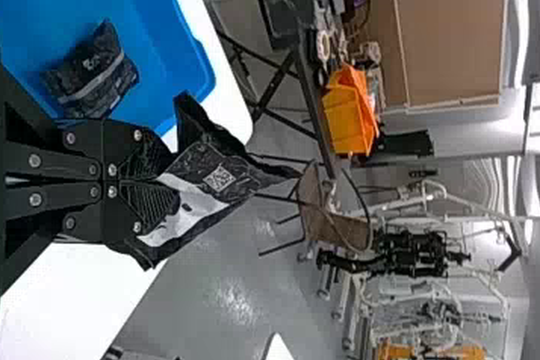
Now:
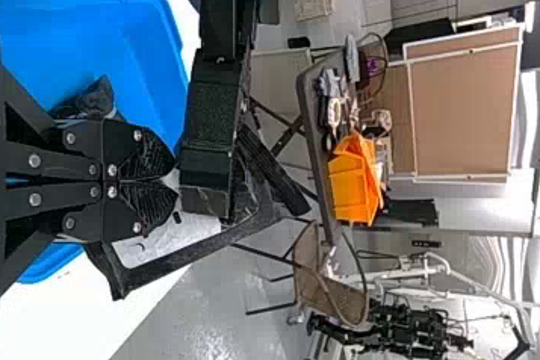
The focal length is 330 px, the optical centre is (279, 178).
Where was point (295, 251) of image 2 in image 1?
[299, 191]
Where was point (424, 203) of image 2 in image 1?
[418, 135]
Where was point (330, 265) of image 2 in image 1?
[332, 204]
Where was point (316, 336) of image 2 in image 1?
[326, 269]
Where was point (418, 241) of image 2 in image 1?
[414, 171]
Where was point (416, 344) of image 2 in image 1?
[419, 264]
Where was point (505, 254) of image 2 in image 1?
[499, 174]
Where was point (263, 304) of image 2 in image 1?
[274, 244]
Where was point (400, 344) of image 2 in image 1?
[403, 265]
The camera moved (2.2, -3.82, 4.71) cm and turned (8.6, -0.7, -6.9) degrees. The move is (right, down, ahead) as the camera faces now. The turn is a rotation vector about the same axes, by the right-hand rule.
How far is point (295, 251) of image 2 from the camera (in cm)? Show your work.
Match in image 1: (299, 191)
Lens distortion: small
Corrected for the turn = (299, 191) rotated by (-8.6, 0.7, 6.9) degrees = (299, 244)
Disparity in y = 244 - 251 = -7 px, too small to triangulate
Estimated depth: about 181.5 cm
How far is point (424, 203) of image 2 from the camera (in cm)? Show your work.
Match in image 1: (418, 135)
Lens distortion: small
Corrected for the turn = (418, 135) rotated by (-8.6, 0.7, 6.9) degrees = (423, 202)
Disparity in x = 423 - 424 = -1 px, too small to triangulate
Estimated depth: about 496.8 cm
